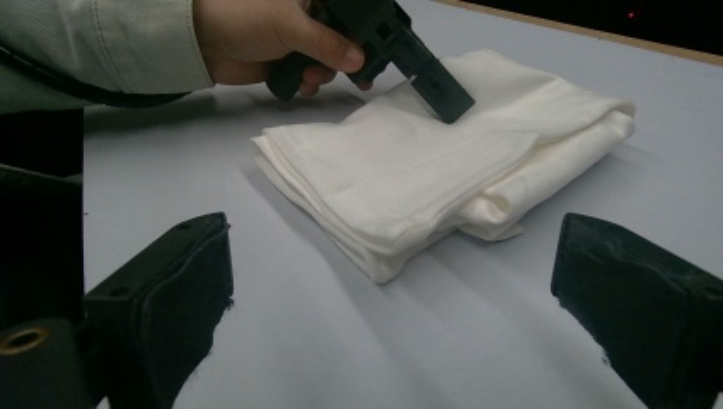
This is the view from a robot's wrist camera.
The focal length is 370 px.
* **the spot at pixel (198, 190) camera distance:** 230 mm
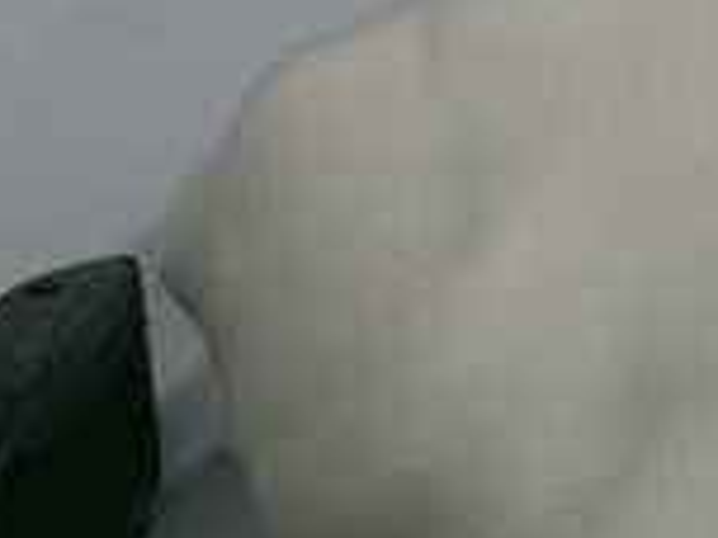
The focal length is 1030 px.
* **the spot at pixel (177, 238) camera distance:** 81 mm
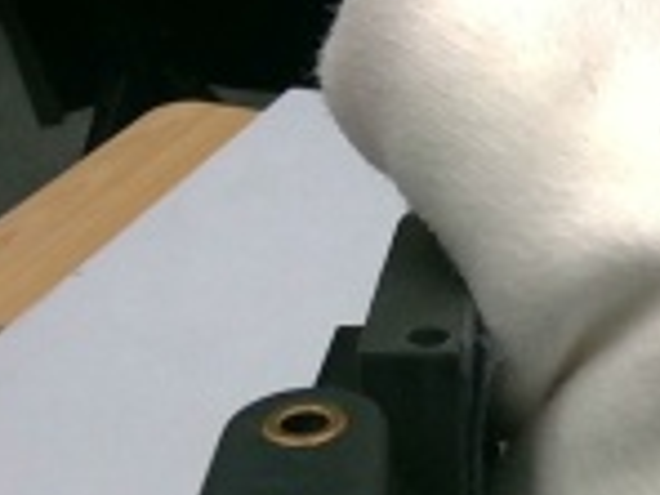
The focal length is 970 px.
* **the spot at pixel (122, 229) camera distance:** 513 mm
